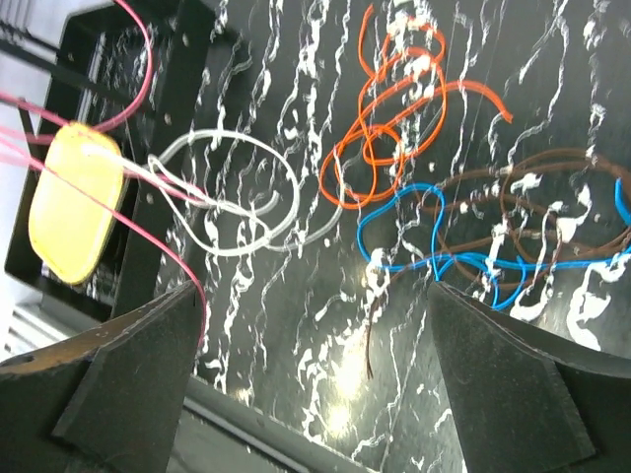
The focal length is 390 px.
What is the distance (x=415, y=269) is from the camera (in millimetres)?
355

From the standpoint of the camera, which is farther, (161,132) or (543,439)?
(161,132)

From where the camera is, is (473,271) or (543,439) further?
(473,271)

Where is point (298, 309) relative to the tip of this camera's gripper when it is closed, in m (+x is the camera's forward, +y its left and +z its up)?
(0.258, 0.020, -0.053)

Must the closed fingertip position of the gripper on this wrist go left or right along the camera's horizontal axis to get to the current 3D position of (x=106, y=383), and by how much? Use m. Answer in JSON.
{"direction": "left", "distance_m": 0.041}

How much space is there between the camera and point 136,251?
1.450 feet

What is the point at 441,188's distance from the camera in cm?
35.1

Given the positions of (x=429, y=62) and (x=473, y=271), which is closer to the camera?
(x=473, y=271)

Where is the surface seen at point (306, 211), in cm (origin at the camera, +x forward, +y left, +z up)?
(41.4, 1.4, 3.1)

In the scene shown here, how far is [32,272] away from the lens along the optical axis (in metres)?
0.59

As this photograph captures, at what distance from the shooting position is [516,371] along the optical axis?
0.261 feet

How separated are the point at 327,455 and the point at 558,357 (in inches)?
14.09

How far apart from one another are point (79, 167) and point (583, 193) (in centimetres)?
58.9

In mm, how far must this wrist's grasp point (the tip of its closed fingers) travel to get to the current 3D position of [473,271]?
228

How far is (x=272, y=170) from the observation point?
43.8 centimetres

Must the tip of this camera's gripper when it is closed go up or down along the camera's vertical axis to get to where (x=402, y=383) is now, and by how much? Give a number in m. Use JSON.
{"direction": "down", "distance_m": 0.111}

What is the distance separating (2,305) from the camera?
0.64 m

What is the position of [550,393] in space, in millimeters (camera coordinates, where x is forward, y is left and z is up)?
(68, -41, -27)

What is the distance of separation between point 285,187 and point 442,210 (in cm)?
17.2

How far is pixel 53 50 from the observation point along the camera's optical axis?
0.58 meters

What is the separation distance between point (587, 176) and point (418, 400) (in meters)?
0.23

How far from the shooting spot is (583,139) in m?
0.30

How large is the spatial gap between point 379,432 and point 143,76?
1.841 feet

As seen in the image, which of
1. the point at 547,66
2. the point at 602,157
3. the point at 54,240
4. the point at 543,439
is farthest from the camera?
the point at 54,240

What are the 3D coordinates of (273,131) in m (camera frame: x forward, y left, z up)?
(0.443, 0.053, 0.126)

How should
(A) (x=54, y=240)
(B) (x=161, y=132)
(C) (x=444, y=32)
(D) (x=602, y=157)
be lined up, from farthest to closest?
(A) (x=54, y=240) → (B) (x=161, y=132) → (C) (x=444, y=32) → (D) (x=602, y=157)

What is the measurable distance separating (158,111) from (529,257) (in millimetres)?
407
